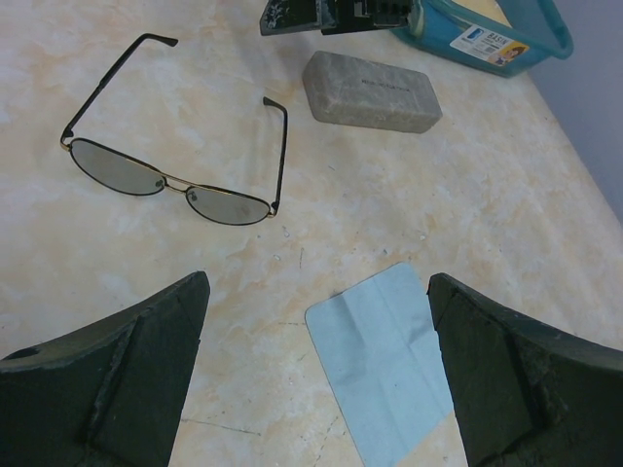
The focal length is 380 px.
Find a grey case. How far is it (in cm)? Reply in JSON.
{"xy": [353, 91], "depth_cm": 37.9}
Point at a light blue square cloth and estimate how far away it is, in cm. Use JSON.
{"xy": [373, 333], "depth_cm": 32.5}
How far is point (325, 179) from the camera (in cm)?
36.5
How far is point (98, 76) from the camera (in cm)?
29.7
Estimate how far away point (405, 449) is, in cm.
29.8
